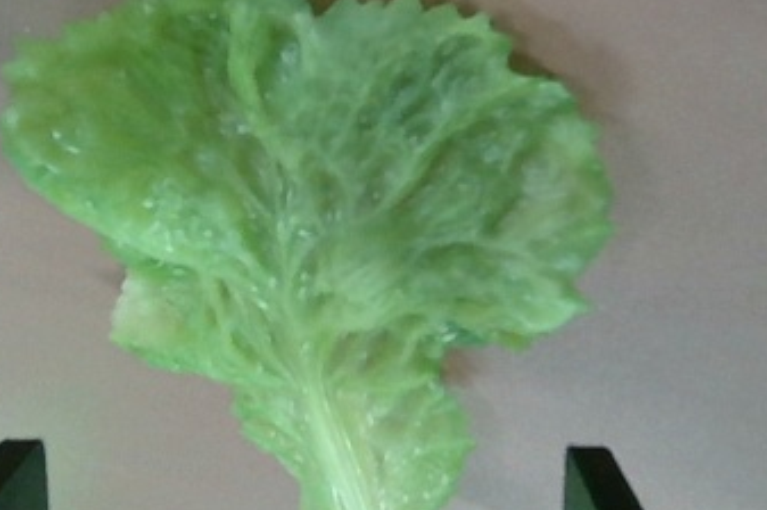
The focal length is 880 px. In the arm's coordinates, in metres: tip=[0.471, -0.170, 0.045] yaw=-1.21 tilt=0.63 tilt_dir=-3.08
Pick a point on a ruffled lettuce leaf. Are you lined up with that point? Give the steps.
Ruffled lettuce leaf: at (312, 221)
Going straight down, the gripper lands at: (335, 388)
Gap right in the picture ≈ -0.004 m
Gap up in the picture ≈ 0.040 m
Picture right, in the arm's axes = (cos(yaw), sin(yaw)) = (cos(-1.21), sin(-1.21)) = (0.353, -0.936)
Picture up, in the arm's axes = (-sin(yaw), cos(yaw)) = (0.936, 0.353)
Move = gap right · picture right + gap up · picture up = -0.004 · (0.353, -0.936) + 0.040 · (0.936, 0.353) = (0.036, 0.018) m
New position = tip + move = (0.471, -0.170) + (0.036, 0.018) = (0.507, -0.152) m
Length of the move = √(0.036² + 0.018²) = 0.040 m
Lined up (within 0.02 m)? 0.040 ≥ 0.02, so no
